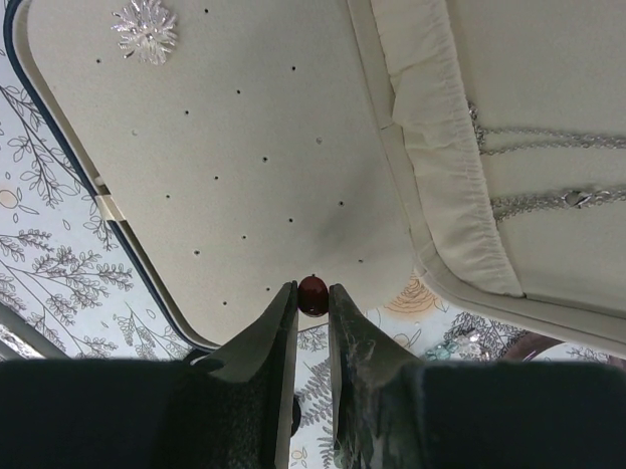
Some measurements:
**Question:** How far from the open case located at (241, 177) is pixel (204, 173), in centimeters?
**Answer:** 1.4 centimeters

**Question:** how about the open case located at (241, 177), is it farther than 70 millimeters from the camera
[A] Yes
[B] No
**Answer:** A

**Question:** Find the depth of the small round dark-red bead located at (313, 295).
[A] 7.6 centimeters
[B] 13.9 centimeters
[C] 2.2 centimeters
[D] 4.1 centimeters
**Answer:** B

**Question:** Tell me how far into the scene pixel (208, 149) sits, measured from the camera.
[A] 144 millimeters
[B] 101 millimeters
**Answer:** A

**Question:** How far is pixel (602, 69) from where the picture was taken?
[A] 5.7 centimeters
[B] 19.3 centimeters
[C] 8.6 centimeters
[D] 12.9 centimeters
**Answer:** C

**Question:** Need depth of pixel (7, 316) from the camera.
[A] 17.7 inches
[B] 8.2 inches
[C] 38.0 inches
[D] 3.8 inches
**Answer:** B

